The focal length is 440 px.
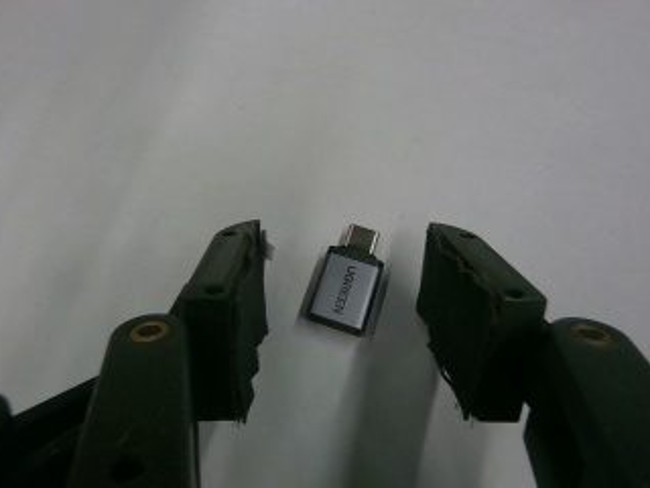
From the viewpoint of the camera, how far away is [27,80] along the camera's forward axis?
5.23 inches

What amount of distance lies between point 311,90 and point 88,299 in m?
0.09

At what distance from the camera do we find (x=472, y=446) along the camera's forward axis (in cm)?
9.9

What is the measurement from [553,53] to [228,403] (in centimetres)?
14.8

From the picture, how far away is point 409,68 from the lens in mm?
143

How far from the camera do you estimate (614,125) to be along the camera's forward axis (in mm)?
138

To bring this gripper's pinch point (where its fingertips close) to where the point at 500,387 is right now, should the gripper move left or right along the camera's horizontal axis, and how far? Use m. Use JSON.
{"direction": "right", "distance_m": 0.025}

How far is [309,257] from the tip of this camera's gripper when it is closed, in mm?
9

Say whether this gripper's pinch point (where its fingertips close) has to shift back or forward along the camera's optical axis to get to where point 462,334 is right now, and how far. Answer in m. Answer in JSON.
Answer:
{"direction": "back", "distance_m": 0.032}

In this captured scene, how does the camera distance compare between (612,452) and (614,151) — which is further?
(614,151)

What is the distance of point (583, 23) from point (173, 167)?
14.6 cm

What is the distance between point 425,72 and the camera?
142 millimetres

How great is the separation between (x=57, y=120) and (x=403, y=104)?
0.342 ft

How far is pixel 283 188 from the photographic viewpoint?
0.402 feet

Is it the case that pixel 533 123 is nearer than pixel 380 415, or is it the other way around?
pixel 380 415

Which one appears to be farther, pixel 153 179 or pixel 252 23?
pixel 252 23

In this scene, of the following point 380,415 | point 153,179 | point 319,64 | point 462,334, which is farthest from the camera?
point 319,64

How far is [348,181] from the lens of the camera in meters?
0.12

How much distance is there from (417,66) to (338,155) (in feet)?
0.14

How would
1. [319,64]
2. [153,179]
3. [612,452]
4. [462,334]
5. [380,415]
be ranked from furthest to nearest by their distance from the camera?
[319,64]
[153,179]
[380,415]
[462,334]
[612,452]

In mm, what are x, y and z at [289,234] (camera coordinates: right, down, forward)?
(-10, -2, 117)

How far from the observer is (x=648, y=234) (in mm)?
124

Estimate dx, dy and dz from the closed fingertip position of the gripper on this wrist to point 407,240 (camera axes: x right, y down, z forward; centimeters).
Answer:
(1.8, -0.3, 0.6)

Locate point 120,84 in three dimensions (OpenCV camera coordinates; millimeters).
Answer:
(-64, -50, 134)

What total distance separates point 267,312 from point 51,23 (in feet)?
0.41

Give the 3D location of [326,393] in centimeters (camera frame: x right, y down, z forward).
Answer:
(0.0, 3.4, 10.2)

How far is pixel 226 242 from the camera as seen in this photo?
0.285ft
